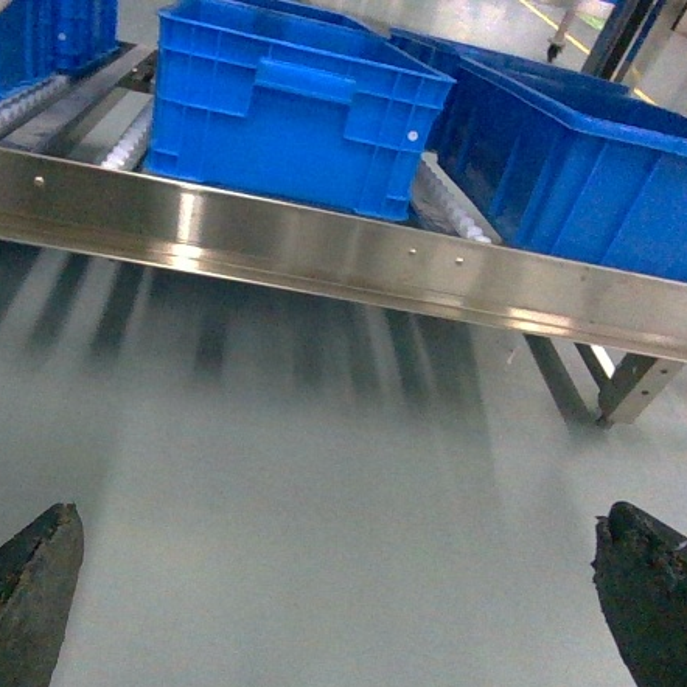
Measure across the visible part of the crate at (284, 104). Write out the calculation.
Real size ≈ 29.7 cm
Edge pixels: (159, 80), (426, 133)
Size in the image = √((426 - 159)² + (133 - 80)²) = 272 px
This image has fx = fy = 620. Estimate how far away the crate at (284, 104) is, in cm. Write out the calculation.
Distance from the camera = focal length · real size / size in the image = 620 · 29.7 / 272 = 67.7 cm
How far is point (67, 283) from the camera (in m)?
1.138
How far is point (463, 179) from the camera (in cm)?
98.4
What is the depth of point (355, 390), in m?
1.056
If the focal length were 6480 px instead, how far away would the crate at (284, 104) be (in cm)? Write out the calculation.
Distance from the camera = focal length · real size / size in the image = 6480 · 29.7 / 272 = 707.6 cm
